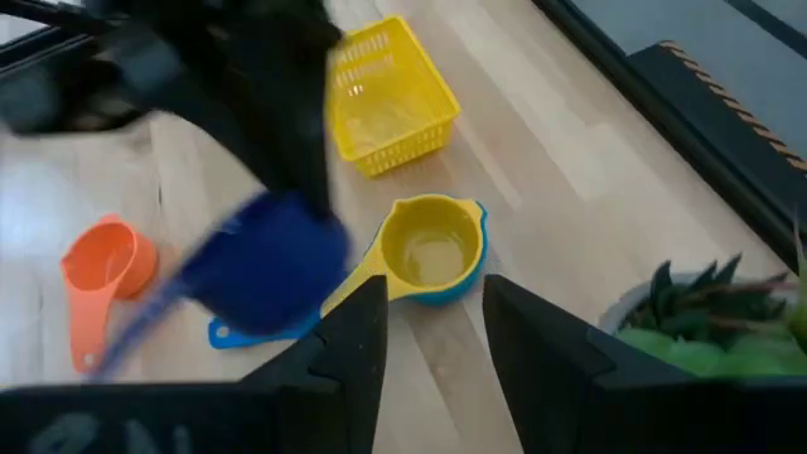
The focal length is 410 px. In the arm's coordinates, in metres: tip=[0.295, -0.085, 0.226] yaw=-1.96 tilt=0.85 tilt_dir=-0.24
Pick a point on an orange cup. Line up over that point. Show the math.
Orange cup: at (110, 259)
Where the gripper would land: (468, 388)
Error right in the image ~ -0.335 m
Error up in the image ~ 0.120 m
Image right, in the arm's axes = (cos(yaw), sin(yaw)) = (cos(-1.96), sin(-1.96)) = (-0.379, -0.925)
Image up, in the arm's axes = (-sin(yaw), cos(yaw)) = (0.925, -0.379)
Move = error right * image right + error up * image up = -0.335 * (-0.379, -0.925) + 0.120 * (0.925, -0.379) = (0.238, 0.264) m
Goal = tip + move = (0.295, -0.085) + (0.238, 0.264) = (0.533, 0.179) m
Distance to move = sqrt(0.238**2 + 0.264**2) = 0.355 m
Lined up before the move (within 0.02 m)? 0.355 >= 0.02, so no
